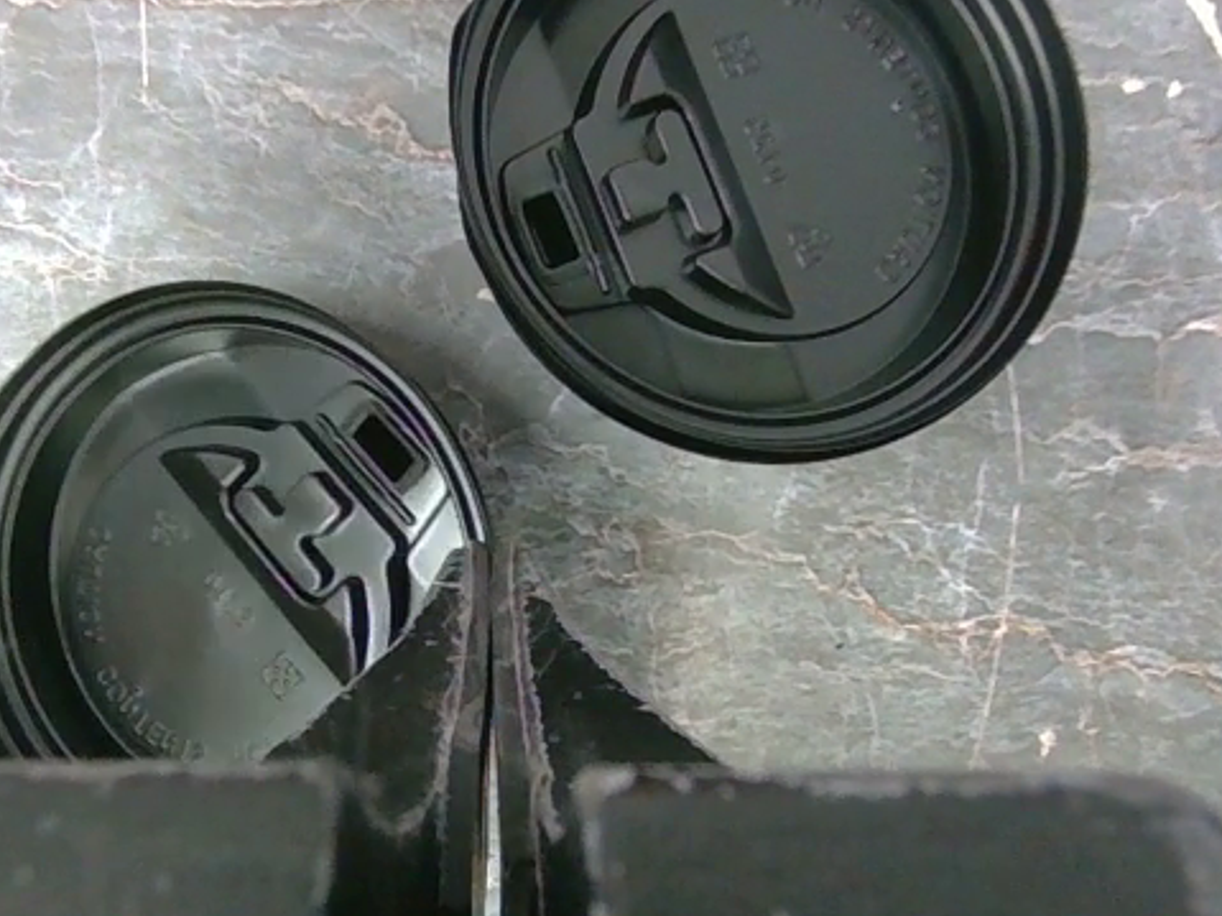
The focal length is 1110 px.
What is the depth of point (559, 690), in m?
0.094
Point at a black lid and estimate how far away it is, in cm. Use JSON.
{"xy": [769, 136], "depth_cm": 16.6}
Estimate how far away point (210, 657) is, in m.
0.181
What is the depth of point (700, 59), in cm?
16.6
